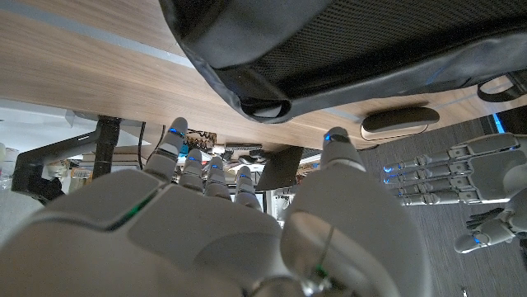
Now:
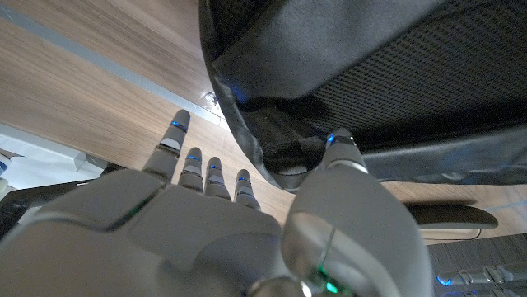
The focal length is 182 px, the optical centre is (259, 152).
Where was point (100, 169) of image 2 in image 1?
[93, 121]
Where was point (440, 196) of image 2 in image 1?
[399, 102]
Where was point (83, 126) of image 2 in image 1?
[62, 86]
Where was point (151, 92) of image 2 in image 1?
[121, 46]
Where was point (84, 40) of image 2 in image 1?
out of view
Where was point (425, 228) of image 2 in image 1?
[383, 130]
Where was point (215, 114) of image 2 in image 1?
hidden
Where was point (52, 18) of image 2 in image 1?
out of view
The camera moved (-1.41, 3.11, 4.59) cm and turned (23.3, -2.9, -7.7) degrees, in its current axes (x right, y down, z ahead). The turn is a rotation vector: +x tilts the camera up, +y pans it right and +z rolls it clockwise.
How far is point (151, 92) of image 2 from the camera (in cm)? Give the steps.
In image 1: (121, 46)
Lens distortion: small, but non-square pixels can throw off triangulation
Depth by eye ≈ 25.7 cm
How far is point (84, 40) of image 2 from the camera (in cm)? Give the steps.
In image 1: out of view, so can't triangulate
Depth by eye ≈ 21.0 cm
